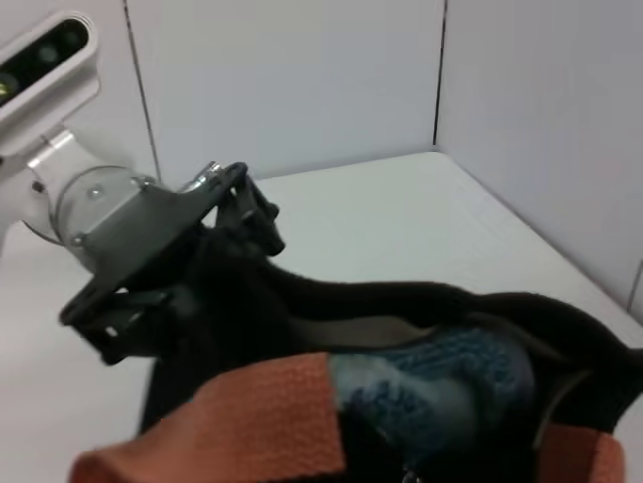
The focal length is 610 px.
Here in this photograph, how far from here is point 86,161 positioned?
32.8 cm

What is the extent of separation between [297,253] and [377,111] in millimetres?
275

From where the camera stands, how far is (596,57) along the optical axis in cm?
57.5

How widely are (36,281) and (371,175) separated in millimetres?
442

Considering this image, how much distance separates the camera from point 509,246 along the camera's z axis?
69.7 centimetres

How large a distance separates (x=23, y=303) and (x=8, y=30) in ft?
0.98

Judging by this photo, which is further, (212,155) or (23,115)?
(212,155)

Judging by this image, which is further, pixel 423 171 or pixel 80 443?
pixel 423 171

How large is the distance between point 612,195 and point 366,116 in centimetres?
36.9

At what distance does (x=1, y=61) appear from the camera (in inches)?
11.27

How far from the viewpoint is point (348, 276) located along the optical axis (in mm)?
656

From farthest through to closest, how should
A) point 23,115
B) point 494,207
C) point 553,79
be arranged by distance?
point 494,207 > point 553,79 > point 23,115

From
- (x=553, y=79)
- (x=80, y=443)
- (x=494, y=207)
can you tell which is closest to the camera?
(x=80, y=443)

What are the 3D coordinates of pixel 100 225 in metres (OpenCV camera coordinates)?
(-0.109, -0.008, 0.294)

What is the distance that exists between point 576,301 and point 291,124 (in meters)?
0.43

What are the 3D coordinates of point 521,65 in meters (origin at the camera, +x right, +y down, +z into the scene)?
(0.216, -0.197, 0.685)

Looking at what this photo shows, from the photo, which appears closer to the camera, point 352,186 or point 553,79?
point 553,79

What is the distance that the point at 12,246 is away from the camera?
72.5 cm

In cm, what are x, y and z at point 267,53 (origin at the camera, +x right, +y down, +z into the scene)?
(-7.6, -23.7, 76.7)

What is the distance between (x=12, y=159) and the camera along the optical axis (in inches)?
12.25

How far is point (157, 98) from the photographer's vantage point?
75.7 cm

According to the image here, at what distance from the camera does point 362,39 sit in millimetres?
796

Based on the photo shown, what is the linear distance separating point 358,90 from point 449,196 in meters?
0.19
